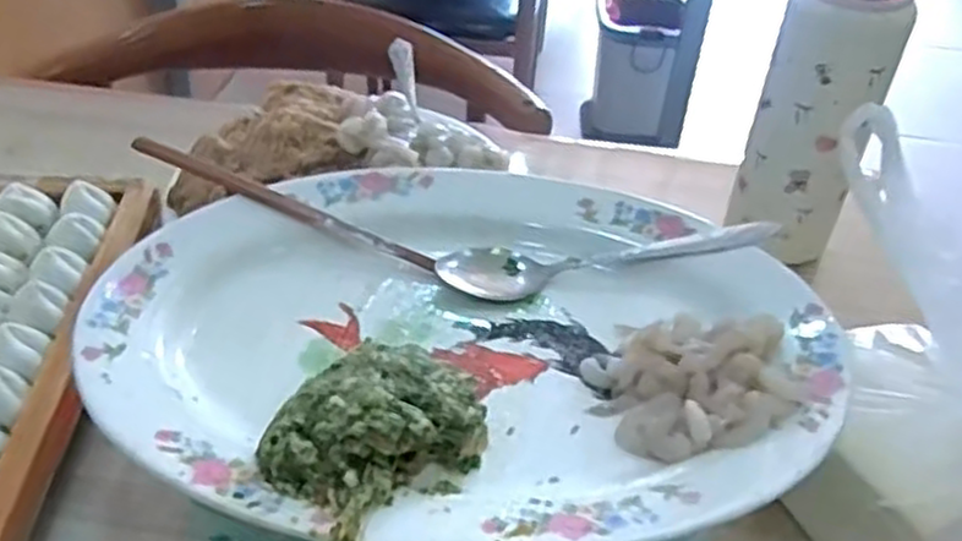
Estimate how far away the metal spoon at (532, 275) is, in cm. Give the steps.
Edges: (434, 267), (775, 234)
Physical size parallel to the image plane ≈ 18.1 cm
Size in pixels = sqrt((775 - 434)^2 + (267 - 234)^2) = 343 px
Focal length ≈ 850 px
Depth = focal length * physical size / size in pixels = 850 * 18.1 / 343 = 44.9 cm
